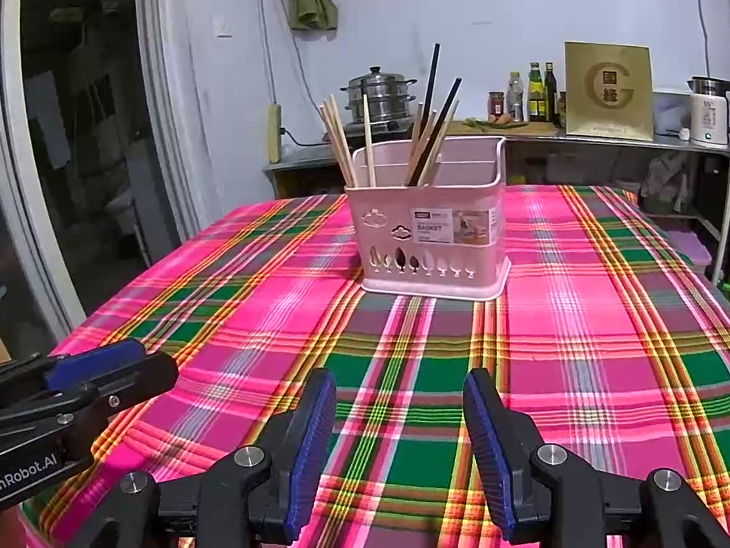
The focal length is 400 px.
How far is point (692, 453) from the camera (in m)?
0.17
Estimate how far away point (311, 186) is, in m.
1.60
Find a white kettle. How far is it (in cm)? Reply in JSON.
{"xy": [709, 101], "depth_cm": 87.5}
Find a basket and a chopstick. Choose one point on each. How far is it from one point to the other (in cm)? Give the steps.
Basket: at (429, 239), depth ≈ 36.2 cm
Chopstick: at (368, 148), depth ≈ 39.4 cm
Gap across the image ≈ 11.4 cm
Depth gap = 39.4 − 36.2 = 3.2 cm
Straight-line distance = √(gap across the image² + depth gap²) = √(11.4² + 3.2²) = 11.8 cm
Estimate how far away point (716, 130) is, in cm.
90.3
